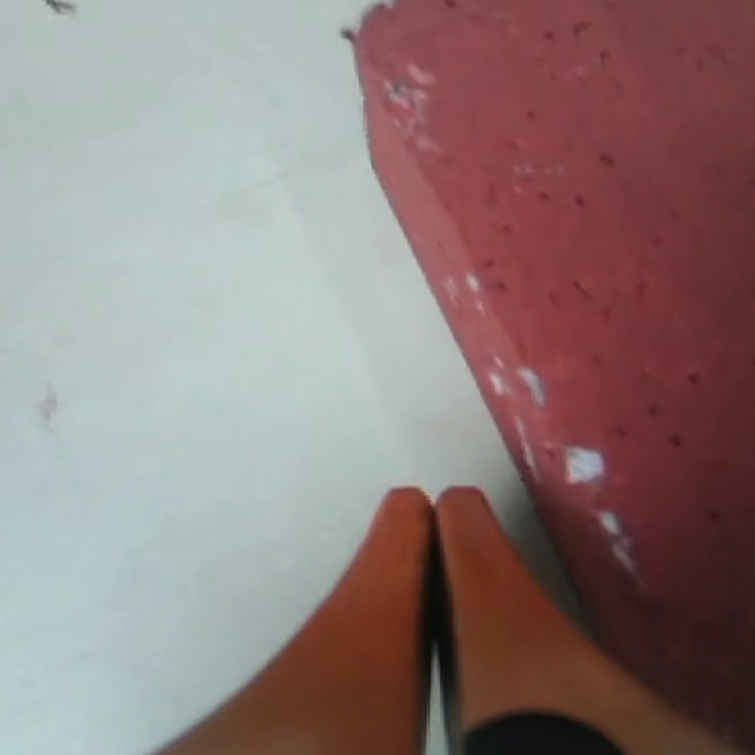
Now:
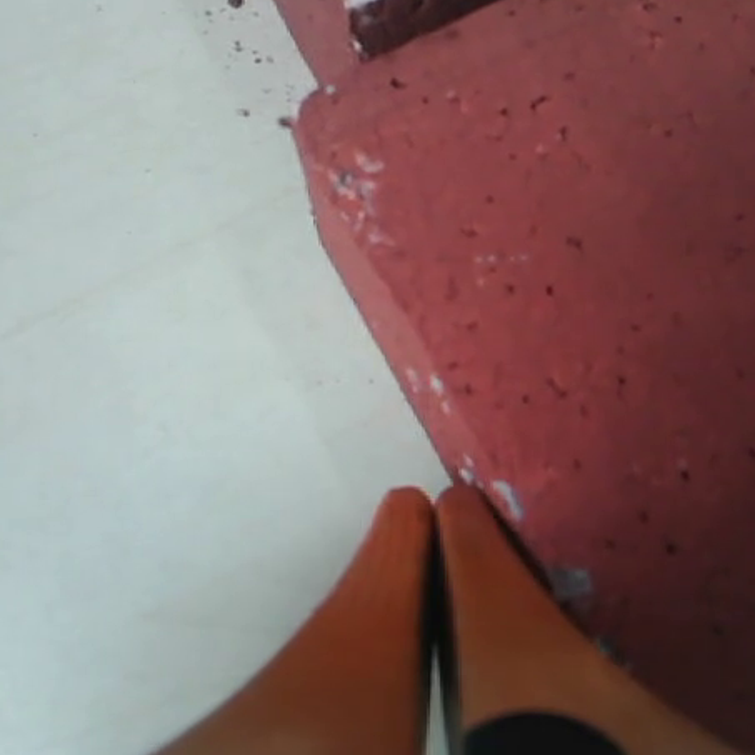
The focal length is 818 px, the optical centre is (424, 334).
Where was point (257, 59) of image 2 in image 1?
out of view
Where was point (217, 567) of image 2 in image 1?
[474, 387]
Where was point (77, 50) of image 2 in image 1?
out of view
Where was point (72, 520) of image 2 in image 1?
[347, 338]
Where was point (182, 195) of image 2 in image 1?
hidden
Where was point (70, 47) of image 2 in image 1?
out of view
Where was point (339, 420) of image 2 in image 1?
hidden
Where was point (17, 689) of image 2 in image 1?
[304, 473]
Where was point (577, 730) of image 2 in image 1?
on the gripper
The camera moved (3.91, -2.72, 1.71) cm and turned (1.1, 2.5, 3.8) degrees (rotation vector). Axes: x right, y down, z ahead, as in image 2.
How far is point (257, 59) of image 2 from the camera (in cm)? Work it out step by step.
Match in image 1: out of view, so can't triangulate
Depth by eye ~ 17.4 cm
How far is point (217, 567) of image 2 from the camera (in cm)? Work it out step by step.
Match in image 1: (474, 387)
Lens distortion: small
With the camera's turn undone = (474, 387) rotated by (-1.1, -2.5, -3.8) degrees = (442, 400)
Disparity in x = 442 - 217 = 225 px
Pixels from centre = 442 - 424 = 18 px
Depth = (focal length * move right - pixels from centre * move ahead) / disparity = (818 * 3.91 - 18 * 1.71) / 225 = (3198.38 - 30.78) / 225 = 3167.6 / 225 = 14.1 cm
